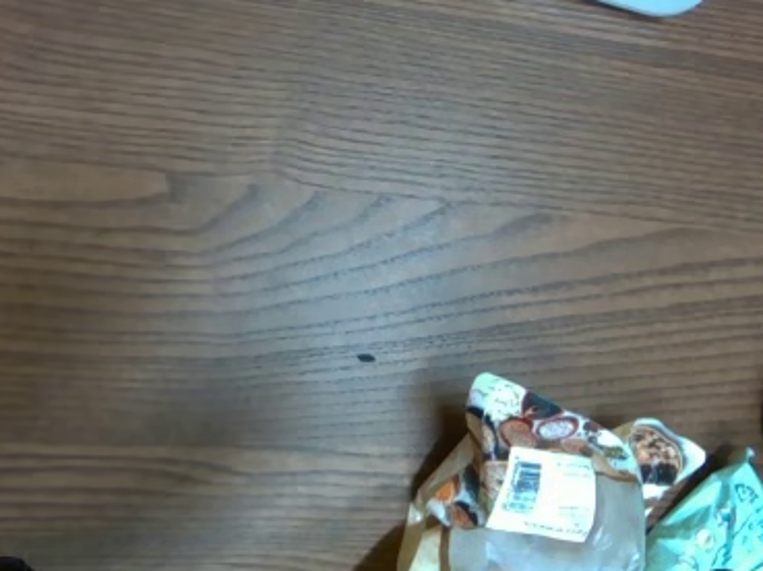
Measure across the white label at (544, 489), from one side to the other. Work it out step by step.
Real size: about 3.6 cm
Edge pixels: (538, 534), (550, 454)
Size in the image = sqrt((550 - 538)^2 + (534 - 454)^2) = 81 px
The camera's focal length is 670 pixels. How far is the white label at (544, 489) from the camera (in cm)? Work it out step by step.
Distance from the camera = focal length * real size / size in the image = 670 * 3.6 / 81 = 29.8 cm
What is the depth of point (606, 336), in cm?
35.3
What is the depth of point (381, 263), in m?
0.324
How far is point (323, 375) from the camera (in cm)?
32.1
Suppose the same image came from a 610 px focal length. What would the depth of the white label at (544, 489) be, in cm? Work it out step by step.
Distance from the camera = focal length * real size / size in the image = 610 * 3.6 / 81 = 27.1 cm
